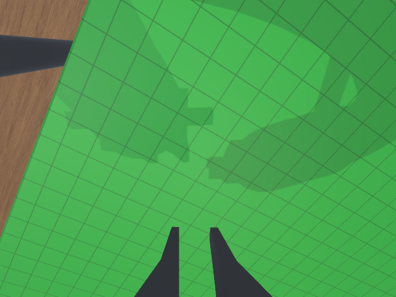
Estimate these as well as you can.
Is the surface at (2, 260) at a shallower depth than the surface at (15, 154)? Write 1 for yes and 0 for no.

1

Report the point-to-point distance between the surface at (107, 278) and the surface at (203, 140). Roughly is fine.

7 inches.

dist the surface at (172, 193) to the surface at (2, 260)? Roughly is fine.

7 inches.

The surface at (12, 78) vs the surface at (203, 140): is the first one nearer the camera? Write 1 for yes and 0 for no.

0

